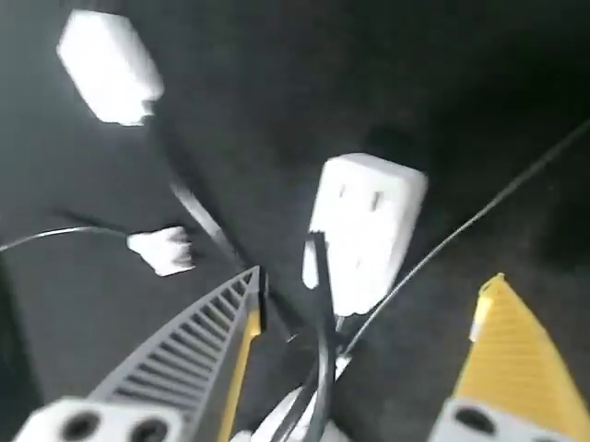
When the spot at [109, 324] and the small plug seen at [162, 251] are compared by distance to the camera, the closer is the small plug seen at [162, 251].
The spot at [207, 85] lies at roughly 200 mm from the camera.
Seen from the camera, the spot at [562, 66] lies at a depth of 114 mm.
Taking depth into account, the small plug seen at [162, 251] and the spot at [562, 66] are 196 mm apart.
